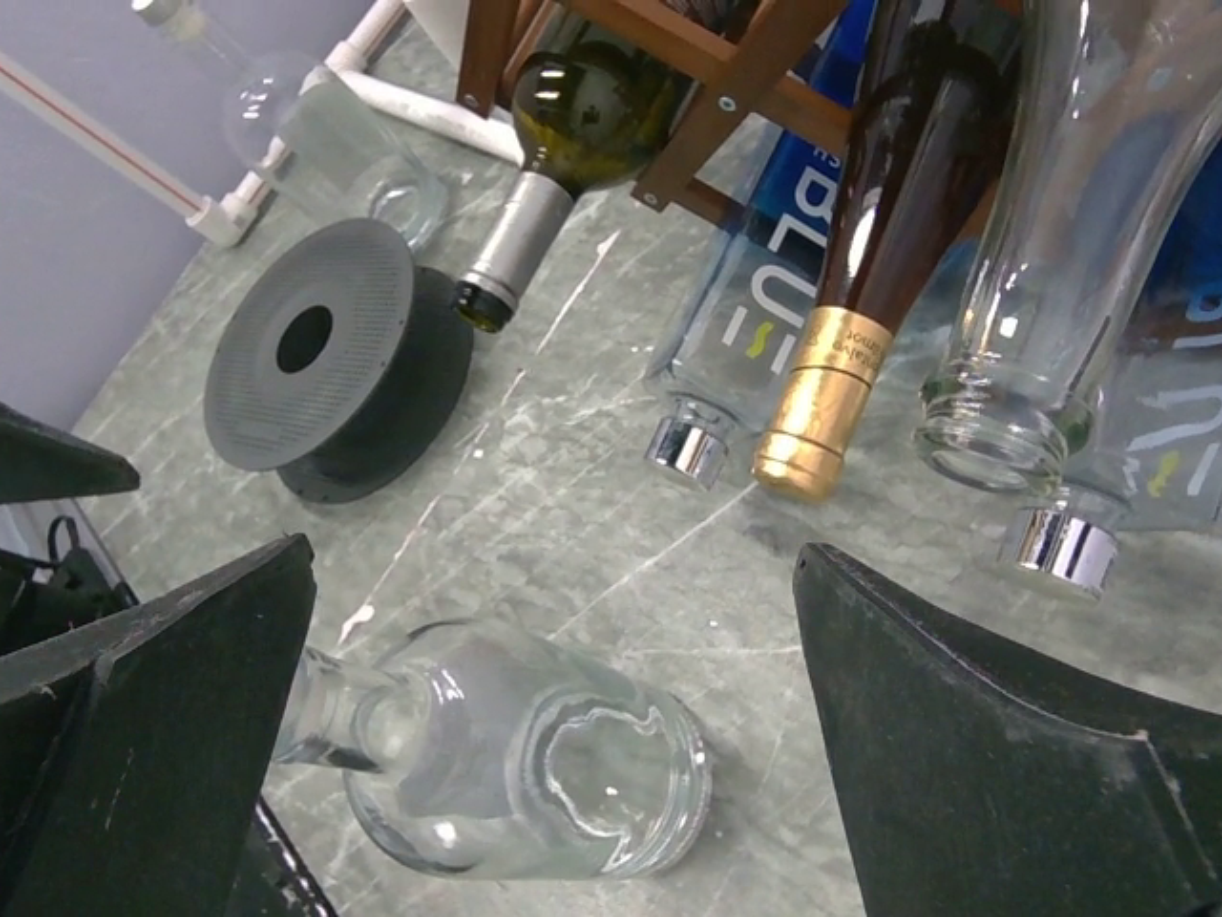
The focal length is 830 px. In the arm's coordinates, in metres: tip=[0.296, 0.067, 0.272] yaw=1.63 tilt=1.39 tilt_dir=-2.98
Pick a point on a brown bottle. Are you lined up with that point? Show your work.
Brown bottle: pixel (928, 132)
Spot straight below the gripper: (878, 752)
Offset right in the image: about 0.079 m
Offset up in the image: about 0.176 m
Image right, in the arm's axes = (cos(yaw), sin(yaw)) = (cos(1.63), sin(1.63)) = (-0.059, 0.998)
Image up, in the arm's axes = (-sin(yaw), cos(yaw)) = (-0.998, -0.059)
Move = offset right * image right + offset up * image up = 0.079 * (-0.059, 0.998) + 0.176 * (-0.998, -0.059) = (-0.180, 0.068) m
Target = tip + move = (0.296, 0.067) + (-0.180, 0.068) = (0.116, 0.135) m
Length of the move = sqrt((-0.180)^2 + 0.068^2) = 0.192 m
Lined up (within 0.02 m)? 0.192 >= 0.02, so no
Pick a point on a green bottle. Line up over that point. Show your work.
Green bottle: pixel (598, 96)
Spot straight below the gripper: (878, 752)
Offset right in the image: about -0.041 m
Offset up in the image: about 0.251 m
Image right, in the arm's axes = (cos(yaw), sin(yaw)) = (cos(1.63), sin(1.63)) = (-0.059, 0.998)
Image up, in the arm's axes = (-sin(yaw), cos(yaw)) = (-0.998, -0.059)
Move = offset right * image right + offset up * image up = -0.041 * (-0.059, 0.998) + 0.251 * (-0.998, -0.059) = (-0.248, -0.056) m
Target = tip + move = (0.296, 0.067) + (-0.248, -0.056) = (0.048, 0.011) m
Length of the move = sqrt((-0.248)^2 + (-0.056)^2) = 0.254 m
Already lined up (within 0.02 m)? 0.254 >= 0.02, so no
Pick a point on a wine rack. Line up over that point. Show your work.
Wine rack: pixel (737, 71)
Spot straight below the gripper: (878, 752)
Offset right in the image: about 0.021 m (measured in the arm's xy plane; from this camera angle, the point appears left of the landing spot)
Offset up in the image: about 0.221 m
Image right, in the arm's axes = (cos(yaw), sin(yaw)) = (cos(1.63), sin(1.63)) = (-0.059, 0.998)
Image up, in the arm's axes = (-sin(yaw), cos(yaw)) = (-0.998, -0.059)
Move = offset right * image right + offset up * image up = 0.021 * (-0.059, 0.998) + 0.221 * (-0.998, -0.059) = (-0.222, 0.008) m
Target = tip + move = (0.296, 0.067) + (-0.222, 0.008) = (0.074, 0.075) m
Length of the move = sqrt((-0.222)^2 + 0.008^2) = 0.222 m
Already lined up (within 0.02 m)? 0.222 >= 0.02, so no
